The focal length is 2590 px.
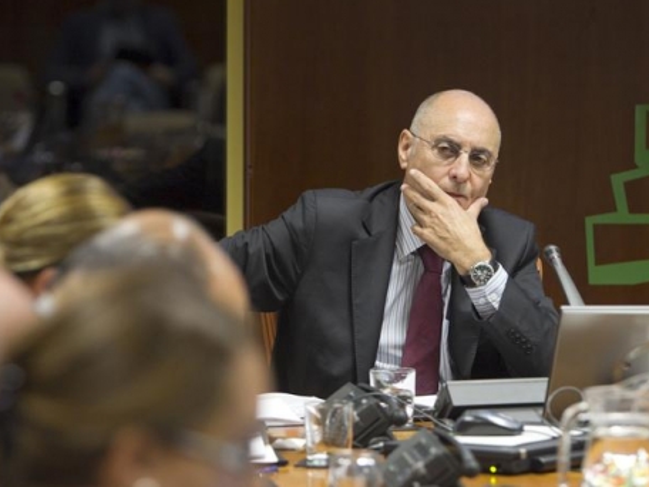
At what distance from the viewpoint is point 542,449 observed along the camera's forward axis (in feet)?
14.9

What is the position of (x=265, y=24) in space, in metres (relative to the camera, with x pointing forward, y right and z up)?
(8.70, -0.20, 0.73)

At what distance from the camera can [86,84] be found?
879 centimetres

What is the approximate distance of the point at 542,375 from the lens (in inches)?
236

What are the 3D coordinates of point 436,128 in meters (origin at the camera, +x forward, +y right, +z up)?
(6.53, 0.28, 0.29)

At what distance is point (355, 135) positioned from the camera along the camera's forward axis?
883 cm

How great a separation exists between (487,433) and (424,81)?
4195 millimetres

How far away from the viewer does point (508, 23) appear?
29.3 ft

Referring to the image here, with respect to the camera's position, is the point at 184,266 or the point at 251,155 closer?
the point at 184,266

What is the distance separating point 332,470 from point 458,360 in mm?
2303

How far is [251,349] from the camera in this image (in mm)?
2070

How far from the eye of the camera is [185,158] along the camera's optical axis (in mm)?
8847

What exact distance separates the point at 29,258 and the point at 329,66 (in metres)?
5.23

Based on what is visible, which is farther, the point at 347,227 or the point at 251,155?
the point at 251,155

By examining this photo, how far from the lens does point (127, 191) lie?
28.4 feet

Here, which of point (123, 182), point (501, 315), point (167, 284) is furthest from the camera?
point (123, 182)

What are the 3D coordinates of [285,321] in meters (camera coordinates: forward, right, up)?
(6.57, -0.10, -0.20)

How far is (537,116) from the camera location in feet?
29.5

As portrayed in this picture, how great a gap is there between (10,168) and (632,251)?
2210 millimetres

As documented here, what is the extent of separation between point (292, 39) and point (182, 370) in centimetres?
689

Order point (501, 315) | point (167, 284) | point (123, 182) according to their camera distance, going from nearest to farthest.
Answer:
point (167, 284) → point (501, 315) → point (123, 182)

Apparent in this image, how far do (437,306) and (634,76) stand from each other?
3.07m

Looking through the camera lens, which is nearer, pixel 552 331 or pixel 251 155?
pixel 552 331
